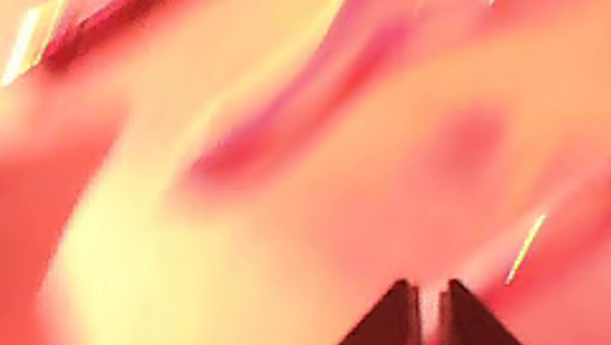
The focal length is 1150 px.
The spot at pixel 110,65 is 0.000 m above the table.
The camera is 0.292 m above the table.
